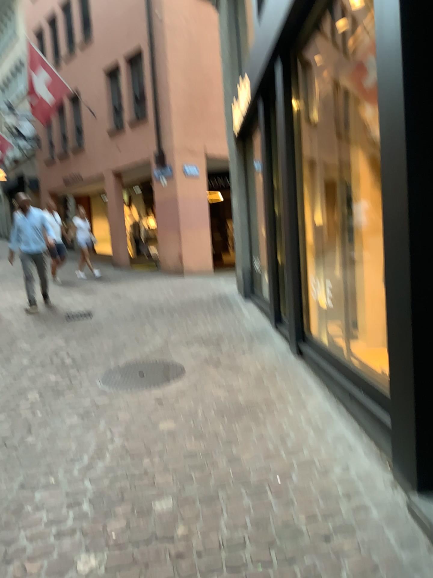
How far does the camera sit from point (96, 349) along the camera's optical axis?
15.7 ft

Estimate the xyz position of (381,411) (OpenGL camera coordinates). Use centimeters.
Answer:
(81, -63, -235)

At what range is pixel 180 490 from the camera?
7.32 feet

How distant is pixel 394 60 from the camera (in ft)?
6.08

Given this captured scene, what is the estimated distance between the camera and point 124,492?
88.7 inches

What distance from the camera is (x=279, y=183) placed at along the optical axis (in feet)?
13.3

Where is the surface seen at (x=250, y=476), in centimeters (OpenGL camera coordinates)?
(17, -92, -229)

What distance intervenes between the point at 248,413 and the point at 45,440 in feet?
4.06

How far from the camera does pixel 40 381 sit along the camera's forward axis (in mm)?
3979

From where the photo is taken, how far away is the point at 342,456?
7.82 feet

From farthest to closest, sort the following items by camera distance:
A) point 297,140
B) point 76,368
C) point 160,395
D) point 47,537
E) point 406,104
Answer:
point 76,368
point 297,140
point 160,395
point 47,537
point 406,104

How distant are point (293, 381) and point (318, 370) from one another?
20cm

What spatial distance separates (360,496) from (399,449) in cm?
26

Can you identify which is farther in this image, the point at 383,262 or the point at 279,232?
the point at 279,232

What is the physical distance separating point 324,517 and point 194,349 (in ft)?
8.71

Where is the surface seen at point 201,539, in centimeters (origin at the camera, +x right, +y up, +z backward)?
(-6, -101, -188)

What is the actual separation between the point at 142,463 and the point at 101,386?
1324mm

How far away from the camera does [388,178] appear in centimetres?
190

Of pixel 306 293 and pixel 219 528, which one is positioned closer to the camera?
pixel 219 528

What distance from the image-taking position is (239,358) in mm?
4098

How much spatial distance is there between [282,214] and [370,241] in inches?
30.3

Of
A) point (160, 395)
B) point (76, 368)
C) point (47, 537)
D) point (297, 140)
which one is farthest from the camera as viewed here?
point (76, 368)

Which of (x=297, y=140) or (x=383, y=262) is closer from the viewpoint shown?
(x=383, y=262)
